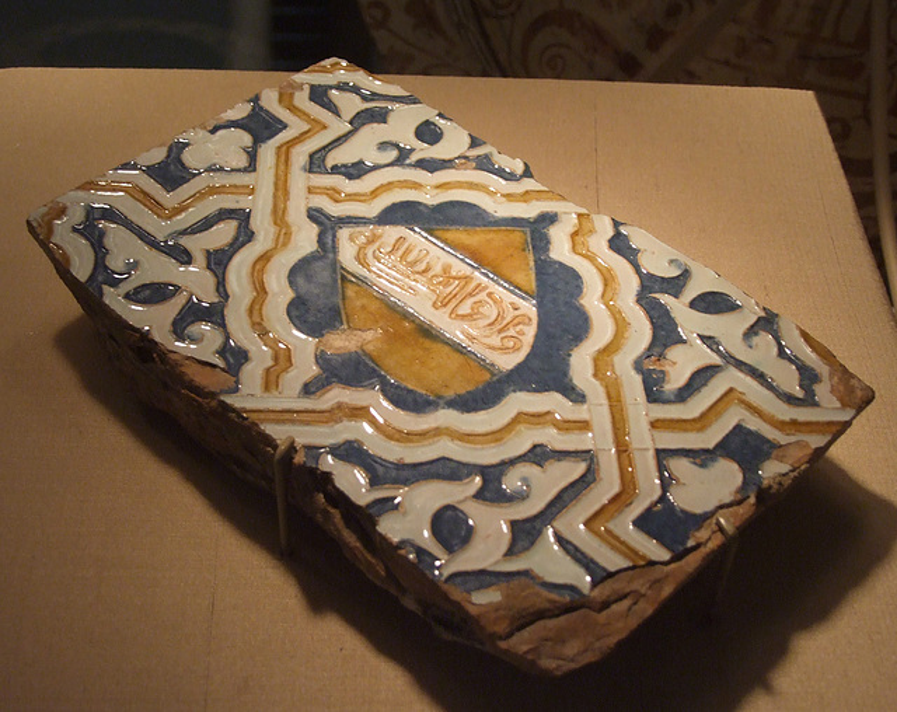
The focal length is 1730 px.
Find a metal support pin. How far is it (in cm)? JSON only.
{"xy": [281, 491], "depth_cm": 48.1}
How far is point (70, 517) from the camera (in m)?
0.506
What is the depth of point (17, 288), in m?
0.568
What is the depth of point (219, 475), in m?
0.520
